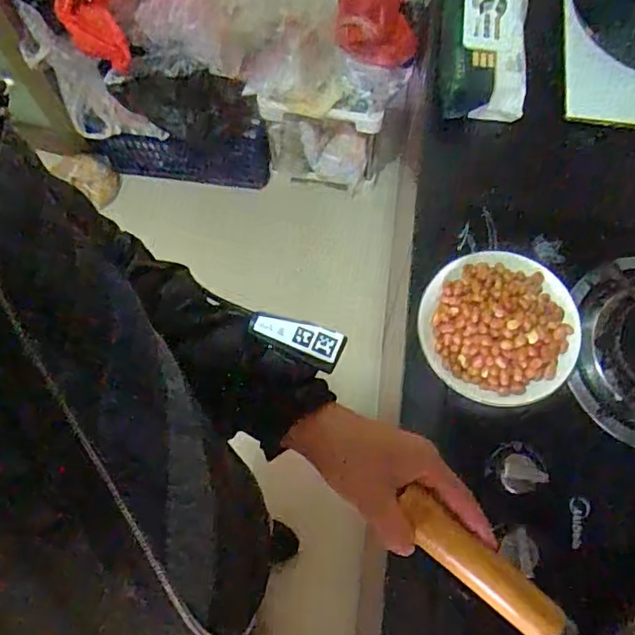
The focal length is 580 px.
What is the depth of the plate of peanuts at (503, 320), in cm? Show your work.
Edges: (416, 329), (580, 329)
Real size ≈ 18.2 cm
Apparent size = 580 − 416 = 164 px
Distance = focal length × real size / apparent size = 580 × 18.2 / 164 = 64.4 cm
